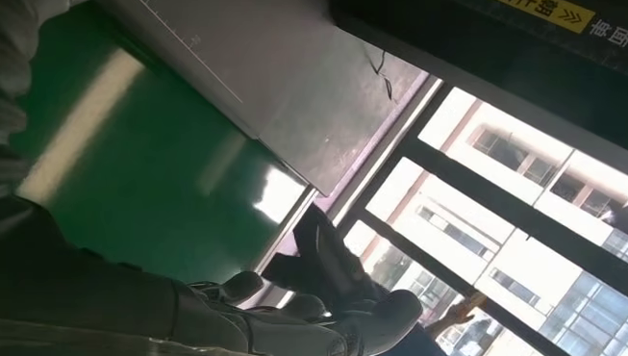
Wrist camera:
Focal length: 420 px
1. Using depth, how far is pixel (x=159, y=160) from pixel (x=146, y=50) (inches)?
4.0 in
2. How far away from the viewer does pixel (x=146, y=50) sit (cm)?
28.0 cm
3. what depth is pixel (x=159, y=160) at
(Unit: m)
0.349 m
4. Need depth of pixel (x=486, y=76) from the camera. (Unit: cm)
31.5 cm
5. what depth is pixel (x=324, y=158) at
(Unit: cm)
58.1 cm
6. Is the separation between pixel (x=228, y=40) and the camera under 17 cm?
no
